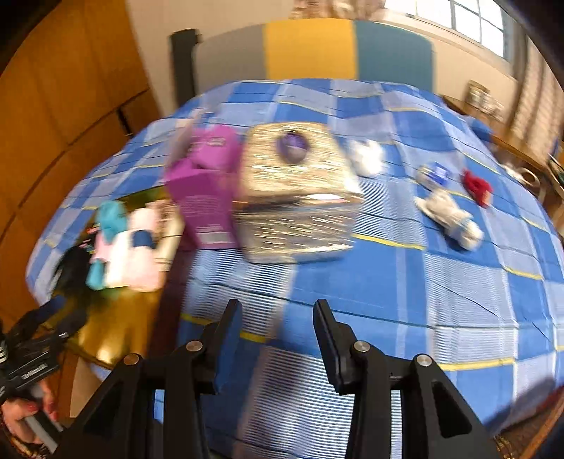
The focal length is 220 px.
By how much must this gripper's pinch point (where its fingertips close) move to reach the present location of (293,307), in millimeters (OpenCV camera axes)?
(16, 26, 87)

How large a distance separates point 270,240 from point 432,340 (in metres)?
0.208

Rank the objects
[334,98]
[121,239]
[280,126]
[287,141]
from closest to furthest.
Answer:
[287,141]
[280,126]
[121,239]
[334,98]

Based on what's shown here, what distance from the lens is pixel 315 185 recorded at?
178 mm

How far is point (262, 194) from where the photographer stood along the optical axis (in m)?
0.178

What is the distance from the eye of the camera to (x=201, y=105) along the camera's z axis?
0.675 m

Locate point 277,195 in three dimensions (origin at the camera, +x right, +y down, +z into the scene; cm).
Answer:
(0.1, -4.2, 17.6)

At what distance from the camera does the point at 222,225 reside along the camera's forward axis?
237mm

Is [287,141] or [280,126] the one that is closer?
[287,141]

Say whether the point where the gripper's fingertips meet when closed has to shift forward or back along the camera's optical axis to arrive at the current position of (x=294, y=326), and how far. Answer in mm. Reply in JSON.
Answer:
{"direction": "forward", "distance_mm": 75}

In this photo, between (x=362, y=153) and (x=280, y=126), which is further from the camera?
(x=362, y=153)

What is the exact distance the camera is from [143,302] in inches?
9.45

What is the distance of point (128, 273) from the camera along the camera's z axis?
8.67 inches

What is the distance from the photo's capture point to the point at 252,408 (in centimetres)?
15.9

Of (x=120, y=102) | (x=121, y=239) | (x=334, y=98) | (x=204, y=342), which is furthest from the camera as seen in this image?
(x=120, y=102)

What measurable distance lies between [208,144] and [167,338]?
0.200 m

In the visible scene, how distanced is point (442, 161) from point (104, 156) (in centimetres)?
142.5

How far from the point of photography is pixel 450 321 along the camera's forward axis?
0.593ft

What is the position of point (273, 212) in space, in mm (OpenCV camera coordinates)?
(-3, -29, 182)

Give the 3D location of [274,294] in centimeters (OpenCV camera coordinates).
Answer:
(-0.3, 5.1, 22.7)

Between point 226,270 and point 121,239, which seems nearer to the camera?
point 226,270

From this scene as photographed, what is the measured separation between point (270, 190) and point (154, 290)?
0.187m

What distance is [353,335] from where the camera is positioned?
8.8cm

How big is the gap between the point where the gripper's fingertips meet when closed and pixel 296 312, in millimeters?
91

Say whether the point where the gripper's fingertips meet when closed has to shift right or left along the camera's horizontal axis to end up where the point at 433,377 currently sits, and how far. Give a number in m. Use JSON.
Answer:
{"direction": "right", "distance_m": 0.057}

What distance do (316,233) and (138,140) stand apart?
33.49 inches

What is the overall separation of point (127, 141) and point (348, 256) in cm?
137.1
